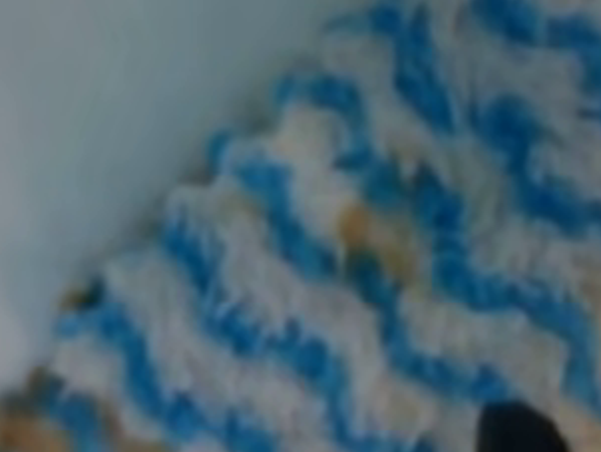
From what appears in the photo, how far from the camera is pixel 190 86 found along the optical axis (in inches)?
8.44

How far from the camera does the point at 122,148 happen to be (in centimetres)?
21.7

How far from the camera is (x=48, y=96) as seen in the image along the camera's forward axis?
0.218 m

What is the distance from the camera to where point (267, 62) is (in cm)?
21.4

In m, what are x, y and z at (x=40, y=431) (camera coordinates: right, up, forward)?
(-0.046, -0.036, 0.214)

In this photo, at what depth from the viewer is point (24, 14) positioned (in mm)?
216

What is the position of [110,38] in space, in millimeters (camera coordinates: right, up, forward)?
(-34, 34, 215)

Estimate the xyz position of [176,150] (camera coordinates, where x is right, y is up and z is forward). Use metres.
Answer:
(-0.022, 0.014, 0.215)

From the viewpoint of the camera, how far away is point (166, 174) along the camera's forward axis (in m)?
0.216

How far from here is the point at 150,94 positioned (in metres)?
0.216

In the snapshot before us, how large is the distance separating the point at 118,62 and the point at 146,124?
0.040 ft

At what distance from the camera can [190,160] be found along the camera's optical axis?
0.215 m

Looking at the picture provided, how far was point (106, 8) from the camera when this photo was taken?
21.5cm
